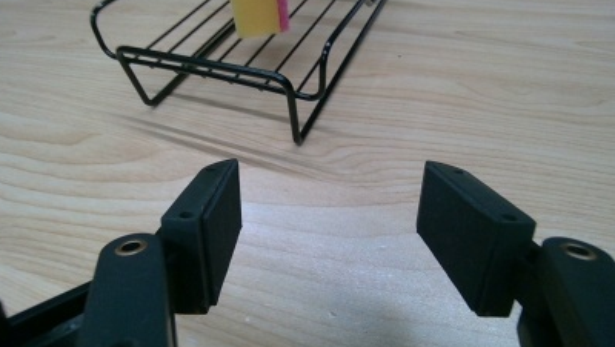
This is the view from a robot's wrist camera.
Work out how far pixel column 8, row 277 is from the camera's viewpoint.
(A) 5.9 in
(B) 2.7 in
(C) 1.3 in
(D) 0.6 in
(A) 5.9 in
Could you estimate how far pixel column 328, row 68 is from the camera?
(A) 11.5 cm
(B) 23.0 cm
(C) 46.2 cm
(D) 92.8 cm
(B) 23.0 cm
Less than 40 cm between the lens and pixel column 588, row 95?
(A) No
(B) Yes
(B) Yes
